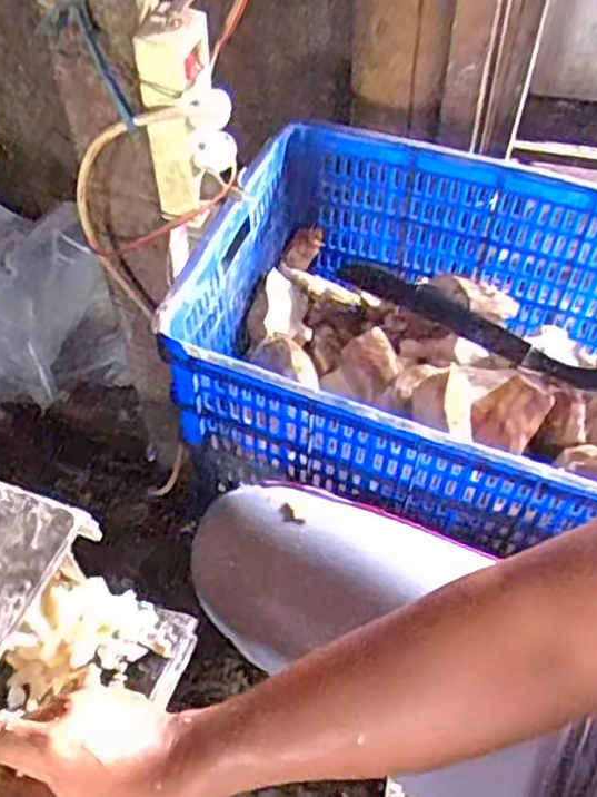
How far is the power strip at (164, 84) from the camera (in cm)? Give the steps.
Edges: (161, 12), (169, 219)
Physical size ≈ 18.2 cm
Size in the image = √((169 - 161)² + (219 - 12)²) = 207 px
Focal length ≈ 780 px
Depth = focal length × physical size / size in the image = 780 × 18.2 / 207 = 68.6 cm
